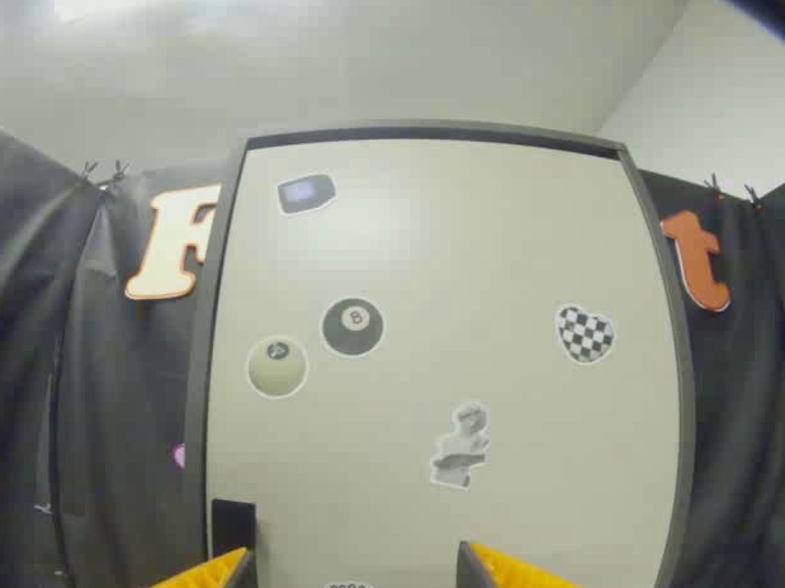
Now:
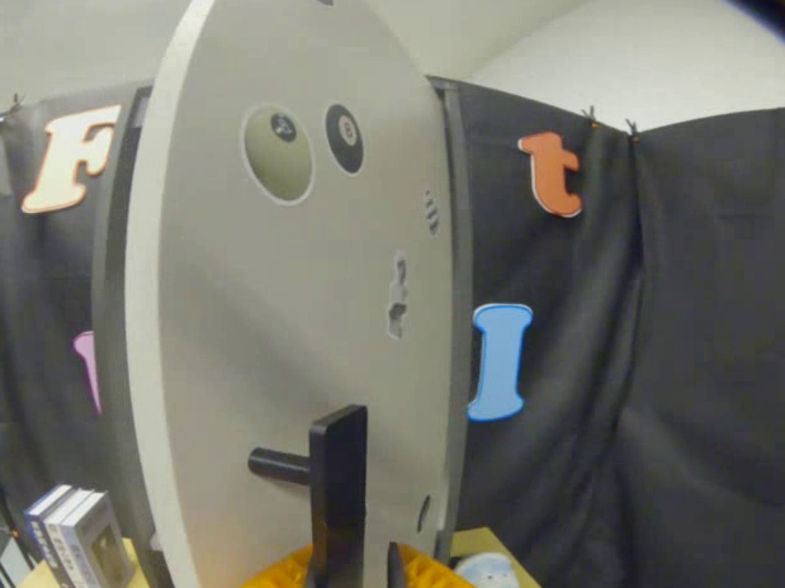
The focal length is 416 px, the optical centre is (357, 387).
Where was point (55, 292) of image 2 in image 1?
[155, 391]
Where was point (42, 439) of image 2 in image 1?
[126, 543]
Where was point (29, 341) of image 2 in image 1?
[122, 441]
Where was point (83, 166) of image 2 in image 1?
[191, 251]
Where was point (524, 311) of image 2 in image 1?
hidden
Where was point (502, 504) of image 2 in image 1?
out of view
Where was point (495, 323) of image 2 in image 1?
hidden
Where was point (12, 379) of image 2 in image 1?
[104, 474]
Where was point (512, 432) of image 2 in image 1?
hidden
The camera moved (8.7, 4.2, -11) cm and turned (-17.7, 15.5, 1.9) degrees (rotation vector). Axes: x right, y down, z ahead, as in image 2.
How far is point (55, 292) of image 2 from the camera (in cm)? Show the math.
Match in image 1: (155, 391)
Lens distortion: too large to triangulate
Estimated depth ≈ 74.2 cm
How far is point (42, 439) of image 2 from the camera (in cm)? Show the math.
Match in image 1: (126, 543)
Lens distortion: too large to triangulate
Estimated depth ≈ 78.5 cm
